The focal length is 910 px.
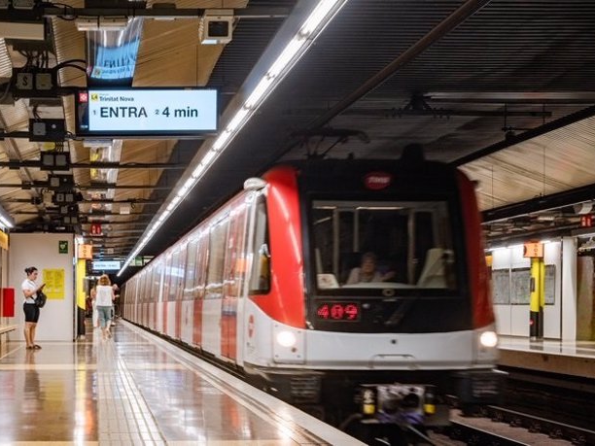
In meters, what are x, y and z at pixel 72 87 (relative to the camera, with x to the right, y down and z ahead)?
(-2.46, -1.48, 9.86)

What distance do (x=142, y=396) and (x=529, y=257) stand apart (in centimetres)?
1936

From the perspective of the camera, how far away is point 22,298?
21544mm

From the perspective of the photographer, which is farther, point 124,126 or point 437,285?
point 124,126

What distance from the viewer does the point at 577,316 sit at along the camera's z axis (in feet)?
85.7

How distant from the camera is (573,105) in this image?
15.4 m

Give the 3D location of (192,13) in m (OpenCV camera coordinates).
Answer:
(-0.97, -1.95, 8.38)

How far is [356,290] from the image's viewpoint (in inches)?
322

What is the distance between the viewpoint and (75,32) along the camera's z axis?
10.5m

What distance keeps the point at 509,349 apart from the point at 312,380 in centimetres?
1389

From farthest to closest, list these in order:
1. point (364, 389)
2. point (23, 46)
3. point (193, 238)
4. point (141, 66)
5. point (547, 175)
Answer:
point (547, 175)
point (193, 238)
point (141, 66)
point (23, 46)
point (364, 389)

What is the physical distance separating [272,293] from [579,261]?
63.2ft

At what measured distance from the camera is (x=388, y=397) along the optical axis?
788cm

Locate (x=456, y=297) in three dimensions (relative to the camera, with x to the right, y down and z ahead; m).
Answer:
(1.45, 0.68, 8.30)

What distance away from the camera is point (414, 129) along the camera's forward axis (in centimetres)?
1786

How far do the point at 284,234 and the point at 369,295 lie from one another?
3.24 feet

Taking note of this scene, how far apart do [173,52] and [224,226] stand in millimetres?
2324

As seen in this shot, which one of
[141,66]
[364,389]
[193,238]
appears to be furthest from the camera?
[193,238]

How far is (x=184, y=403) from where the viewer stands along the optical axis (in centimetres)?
828

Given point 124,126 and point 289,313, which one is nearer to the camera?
point 289,313

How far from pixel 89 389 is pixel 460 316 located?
408cm

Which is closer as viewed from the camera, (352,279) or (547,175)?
(352,279)

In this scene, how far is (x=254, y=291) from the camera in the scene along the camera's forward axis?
9018 mm
